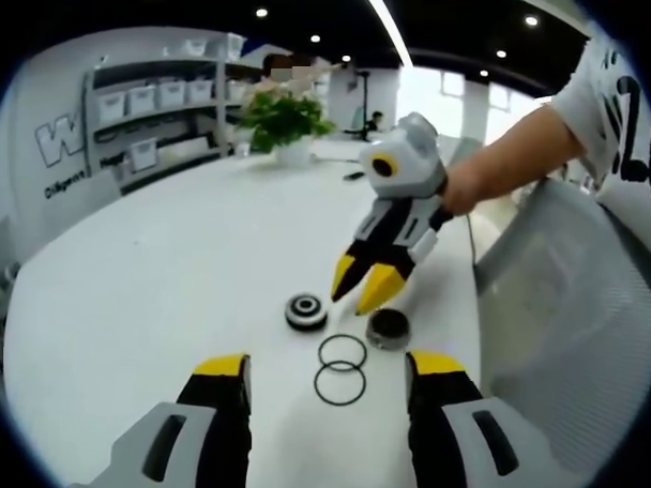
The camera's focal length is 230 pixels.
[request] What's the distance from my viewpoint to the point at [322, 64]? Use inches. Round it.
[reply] 141 inches
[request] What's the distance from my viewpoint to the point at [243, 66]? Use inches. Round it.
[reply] 79 inches
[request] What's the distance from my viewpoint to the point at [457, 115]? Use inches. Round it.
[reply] 144 inches
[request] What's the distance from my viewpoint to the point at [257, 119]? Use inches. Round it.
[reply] 28 inches
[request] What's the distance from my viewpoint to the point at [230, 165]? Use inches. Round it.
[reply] 37 inches
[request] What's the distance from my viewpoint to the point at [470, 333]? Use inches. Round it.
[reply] 8 inches
